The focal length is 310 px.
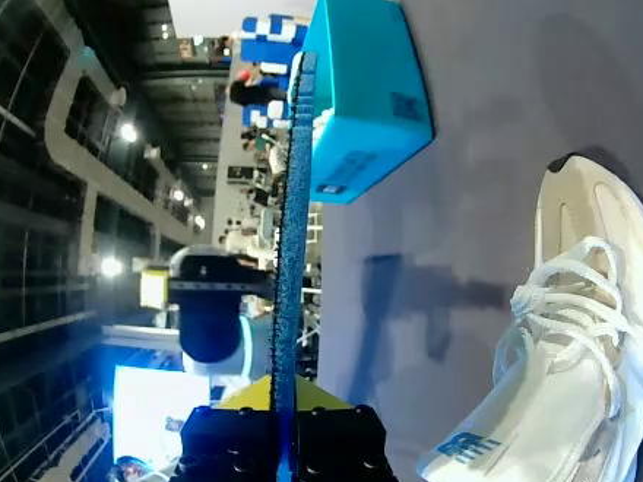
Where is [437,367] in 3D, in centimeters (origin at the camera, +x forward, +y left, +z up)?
(34.2, -14.9, -15.3)

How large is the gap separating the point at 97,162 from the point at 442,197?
6.942m

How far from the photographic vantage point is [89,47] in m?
3.975

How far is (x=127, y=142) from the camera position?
20.166ft

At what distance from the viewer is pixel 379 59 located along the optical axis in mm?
375

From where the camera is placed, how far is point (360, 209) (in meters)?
0.637

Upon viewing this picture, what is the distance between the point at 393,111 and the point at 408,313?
0.279 metres

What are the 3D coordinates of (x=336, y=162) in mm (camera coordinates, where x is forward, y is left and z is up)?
(476, -26, 124)

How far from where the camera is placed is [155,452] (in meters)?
1.329

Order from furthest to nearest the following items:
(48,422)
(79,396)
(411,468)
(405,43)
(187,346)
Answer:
1. (79,396)
2. (48,422)
3. (405,43)
4. (411,468)
5. (187,346)

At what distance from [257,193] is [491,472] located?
656.9 cm

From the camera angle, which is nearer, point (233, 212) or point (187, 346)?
point (187, 346)

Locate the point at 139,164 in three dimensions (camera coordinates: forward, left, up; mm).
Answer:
(6651, 4532, 2048)

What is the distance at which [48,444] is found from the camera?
314.0 centimetres

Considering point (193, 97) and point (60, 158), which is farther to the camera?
point (193, 97)

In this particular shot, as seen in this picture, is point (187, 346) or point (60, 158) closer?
point (187, 346)

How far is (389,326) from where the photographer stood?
0.481 meters

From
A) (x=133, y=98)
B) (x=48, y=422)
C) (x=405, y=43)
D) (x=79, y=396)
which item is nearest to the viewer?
(x=405, y=43)

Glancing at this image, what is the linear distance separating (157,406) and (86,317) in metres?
5.303

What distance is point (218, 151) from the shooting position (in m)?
7.062

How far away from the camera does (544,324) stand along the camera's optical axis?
11.6 centimetres

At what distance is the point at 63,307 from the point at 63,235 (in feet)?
4.655

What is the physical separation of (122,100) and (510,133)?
25.429 feet
